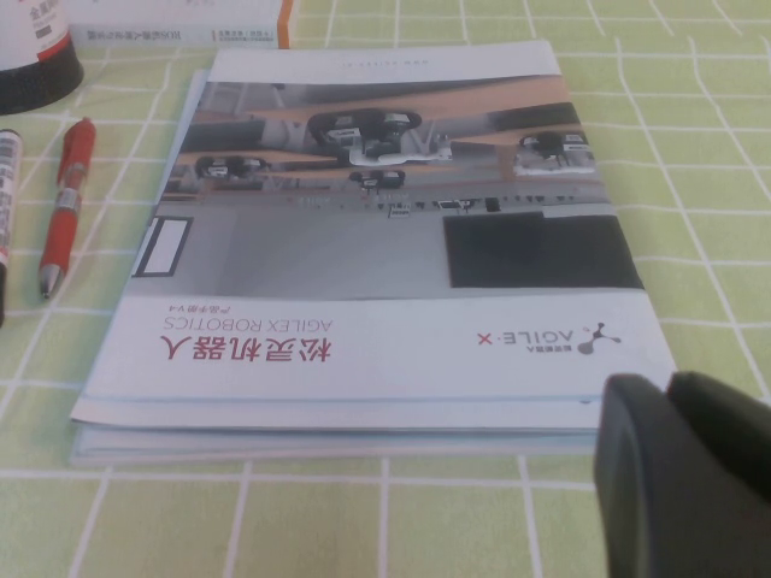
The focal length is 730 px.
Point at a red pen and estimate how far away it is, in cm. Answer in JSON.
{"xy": [66, 199], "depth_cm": 35.2}
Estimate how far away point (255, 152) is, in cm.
37.7
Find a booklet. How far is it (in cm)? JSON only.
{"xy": [386, 230], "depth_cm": 32.8}
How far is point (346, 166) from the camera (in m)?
0.367
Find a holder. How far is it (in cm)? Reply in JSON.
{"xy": [36, 66], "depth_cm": 42.5}
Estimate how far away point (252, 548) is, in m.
0.230
